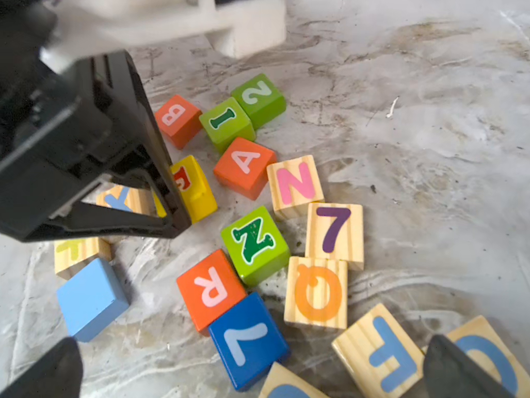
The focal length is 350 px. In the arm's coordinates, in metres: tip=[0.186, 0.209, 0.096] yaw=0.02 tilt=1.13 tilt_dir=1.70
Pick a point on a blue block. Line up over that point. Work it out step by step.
Blue block: at (249, 340)
Spot straight below the gripper: (291, 387)
Offset right in the picture: about -0.019 m
Offset up in the picture: about 0.017 m
Picture right, in the arm's axes = (cos(yaw), sin(yaw)) = (cos(0.02), sin(0.02)) = (1.000, 0.020)
Picture up, in the arm's axes = (-sin(yaw), cos(yaw)) = (-0.020, 1.000)
Move = offset right * picture right + offset up * picture up = -0.019 * (1.000, 0.020) + 0.017 * (-0.020, 1.000) = (-0.019, 0.017) m
Target = tip + move = (0.186, 0.209) + (-0.019, 0.017) = (0.167, 0.226) m
Distance to move = sqrt((-0.019)^2 + 0.017^2) = 0.025 m
Lined up before moving (within 0.02 m)? 0.025 >= 0.02, so no
